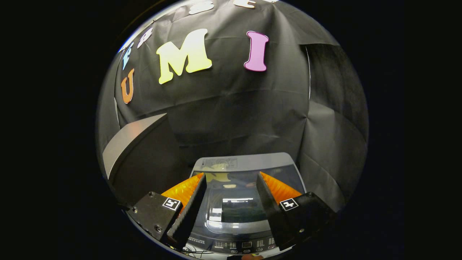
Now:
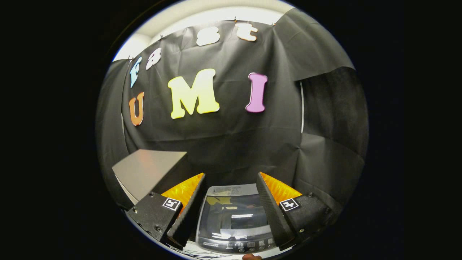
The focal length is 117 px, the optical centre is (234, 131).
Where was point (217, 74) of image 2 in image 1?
[210, 32]
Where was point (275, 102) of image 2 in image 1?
[279, 64]
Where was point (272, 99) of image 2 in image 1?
[274, 60]
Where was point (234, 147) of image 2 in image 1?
[231, 111]
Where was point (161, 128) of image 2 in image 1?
[150, 98]
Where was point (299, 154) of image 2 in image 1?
[306, 124]
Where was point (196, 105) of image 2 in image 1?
[185, 64]
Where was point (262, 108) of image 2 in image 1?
[264, 68]
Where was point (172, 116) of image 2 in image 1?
[160, 81]
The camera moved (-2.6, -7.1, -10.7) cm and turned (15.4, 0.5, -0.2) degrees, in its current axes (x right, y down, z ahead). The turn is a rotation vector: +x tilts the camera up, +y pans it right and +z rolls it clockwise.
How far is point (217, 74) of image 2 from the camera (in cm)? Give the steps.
Same point in image 1: (210, 32)
Lens distortion: too large to triangulate
Depth ≈ 64.5 cm
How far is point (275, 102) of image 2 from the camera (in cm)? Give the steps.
Same point in image 1: (279, 64)
Lens distortion: too large to triangulate
Depth ≈ 70.1 cm
